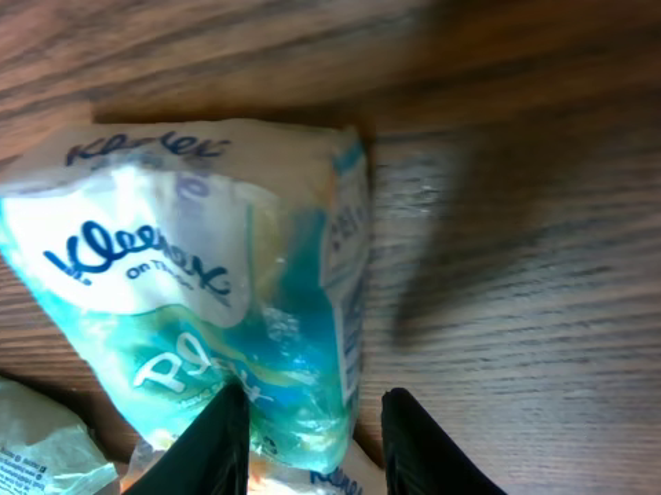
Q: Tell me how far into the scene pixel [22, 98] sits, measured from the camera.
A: The camera is separated from pixel [22, 98] by 8.2 cm.
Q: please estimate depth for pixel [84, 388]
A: The camera sees pixel [84, 388] at a depth of 15.6 cm.
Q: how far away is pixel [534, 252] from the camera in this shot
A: Pixel [534, 252] is at a depth of 7.8 cm.
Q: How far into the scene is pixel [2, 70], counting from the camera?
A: Pixel [2, 70] lies at roughly 8.0 cm from the camera.
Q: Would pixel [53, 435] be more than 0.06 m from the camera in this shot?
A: Yes
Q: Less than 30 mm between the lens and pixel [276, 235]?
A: No
